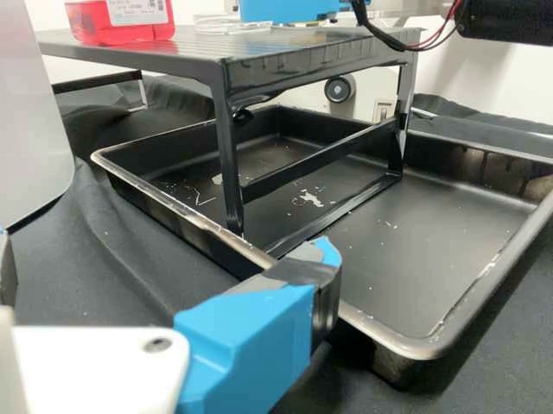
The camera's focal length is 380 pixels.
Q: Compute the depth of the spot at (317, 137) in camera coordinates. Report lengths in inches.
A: 21.2 inches
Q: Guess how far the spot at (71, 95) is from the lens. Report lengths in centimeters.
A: 72.4 centimeters
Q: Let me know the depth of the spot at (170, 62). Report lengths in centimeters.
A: 24.8 centimeters
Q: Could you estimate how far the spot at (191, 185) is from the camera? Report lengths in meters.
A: 0.443 meters
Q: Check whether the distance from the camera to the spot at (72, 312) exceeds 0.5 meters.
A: No
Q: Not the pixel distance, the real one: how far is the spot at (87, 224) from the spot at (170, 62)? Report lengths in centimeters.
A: 15.9 centimeters
